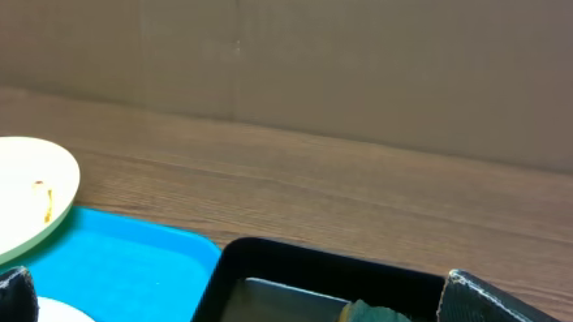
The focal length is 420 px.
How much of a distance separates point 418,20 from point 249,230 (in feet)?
1.087

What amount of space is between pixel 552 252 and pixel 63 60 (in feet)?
2.296

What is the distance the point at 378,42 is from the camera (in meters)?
0.551

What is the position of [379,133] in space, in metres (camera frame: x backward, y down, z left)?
(-0.613, -0.039, -0.129)

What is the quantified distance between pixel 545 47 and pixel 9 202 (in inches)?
24.13

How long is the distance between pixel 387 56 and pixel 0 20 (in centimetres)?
61.3

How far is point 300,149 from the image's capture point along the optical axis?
1.927ft

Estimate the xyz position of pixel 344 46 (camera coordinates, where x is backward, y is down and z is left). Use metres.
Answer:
(-0.561, -0.151, -0.075)

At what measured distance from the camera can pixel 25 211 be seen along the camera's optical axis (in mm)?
375

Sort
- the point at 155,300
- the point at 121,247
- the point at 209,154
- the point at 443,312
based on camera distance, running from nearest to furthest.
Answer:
the point at 443,312
the point at 155,300
the point at 121,247
the point at 209,154

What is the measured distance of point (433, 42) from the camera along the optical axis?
0.541 metres

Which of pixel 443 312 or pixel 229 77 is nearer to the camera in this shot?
pixel 443 312

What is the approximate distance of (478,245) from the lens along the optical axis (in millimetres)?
442

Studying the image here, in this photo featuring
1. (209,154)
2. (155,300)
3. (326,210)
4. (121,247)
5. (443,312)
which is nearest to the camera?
(443,312)

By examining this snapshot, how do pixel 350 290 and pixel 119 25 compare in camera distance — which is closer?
pixel 350 290

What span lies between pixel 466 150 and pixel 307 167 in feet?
0.741

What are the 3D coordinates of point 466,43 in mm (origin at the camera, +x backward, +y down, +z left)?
(-536, -144, -218)

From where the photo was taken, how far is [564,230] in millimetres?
484

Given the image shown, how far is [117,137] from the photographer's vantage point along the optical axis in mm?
562

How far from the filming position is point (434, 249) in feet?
1.401

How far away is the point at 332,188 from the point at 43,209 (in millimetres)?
310

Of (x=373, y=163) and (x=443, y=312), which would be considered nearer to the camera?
(x=443, y=312)

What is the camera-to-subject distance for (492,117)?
1.886 feet
